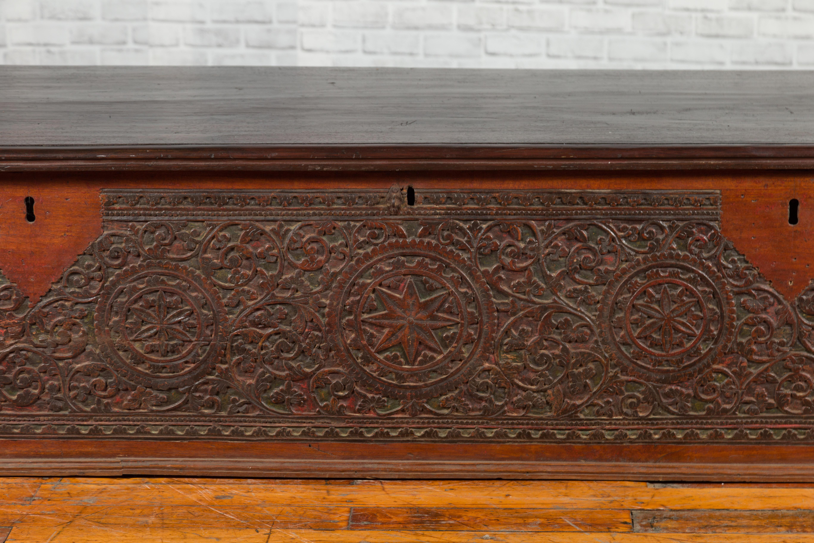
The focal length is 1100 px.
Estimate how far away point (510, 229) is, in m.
1.450
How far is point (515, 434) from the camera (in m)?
1.496
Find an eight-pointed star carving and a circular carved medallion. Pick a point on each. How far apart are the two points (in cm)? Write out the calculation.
Eight-pointed star carving: pixel (410, 320), depth ≈ 146.4 cm
Circular carved medallion: pixel (411, 319), depth ≈ 146.4 cm
Gap across the image ≈ 0.2 cm
Depth gap = 146.4 - 146.4 = 0.0 cm
Straight-line distance = sqrt(gap across the image^2 + depth gap^2) = sqrt(0.2^2 + 0.0^2) = 0.2 cm
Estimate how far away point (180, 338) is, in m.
1.473
